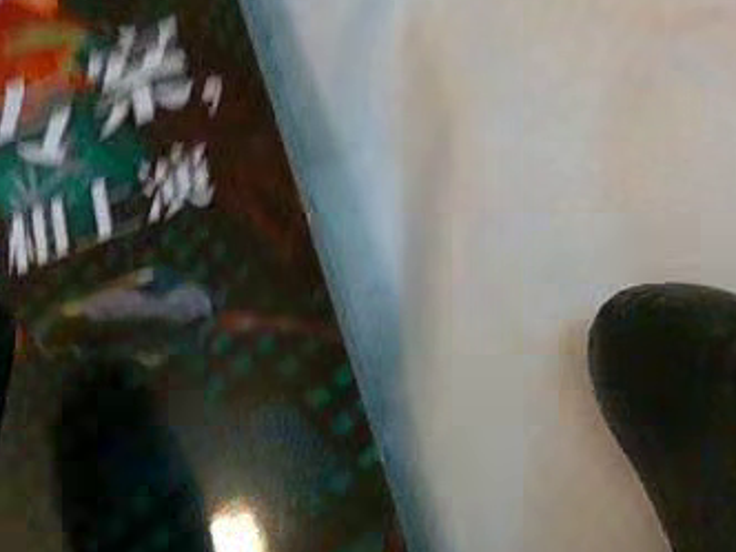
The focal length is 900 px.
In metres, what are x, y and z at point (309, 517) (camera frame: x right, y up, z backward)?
(-0.007, -0.026, -0.098)

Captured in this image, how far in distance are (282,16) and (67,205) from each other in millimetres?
46

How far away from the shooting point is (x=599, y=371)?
10.5 cm

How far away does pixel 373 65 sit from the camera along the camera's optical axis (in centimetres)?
13.1

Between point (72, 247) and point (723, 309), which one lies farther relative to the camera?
point (72, 247)

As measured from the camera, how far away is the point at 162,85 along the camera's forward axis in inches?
4.72

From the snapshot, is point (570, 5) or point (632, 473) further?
point (570, 5)

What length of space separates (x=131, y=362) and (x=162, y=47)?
1.78 inches

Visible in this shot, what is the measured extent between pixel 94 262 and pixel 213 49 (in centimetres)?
3.4

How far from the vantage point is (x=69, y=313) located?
11.1cm

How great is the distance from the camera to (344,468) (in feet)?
0.326

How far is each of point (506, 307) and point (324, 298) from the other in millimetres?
22

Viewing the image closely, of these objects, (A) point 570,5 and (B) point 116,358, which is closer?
(B) point 116,358

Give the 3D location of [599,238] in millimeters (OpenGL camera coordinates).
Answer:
(28, 5, -114)

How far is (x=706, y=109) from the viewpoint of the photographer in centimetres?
11.9

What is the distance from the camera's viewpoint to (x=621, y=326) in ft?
0.329

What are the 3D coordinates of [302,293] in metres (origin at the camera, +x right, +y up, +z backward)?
(-0.008, -0.002, -0.108)

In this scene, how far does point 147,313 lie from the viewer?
0.359 feet

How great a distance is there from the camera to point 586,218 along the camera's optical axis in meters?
0.116

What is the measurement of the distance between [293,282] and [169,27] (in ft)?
0.142
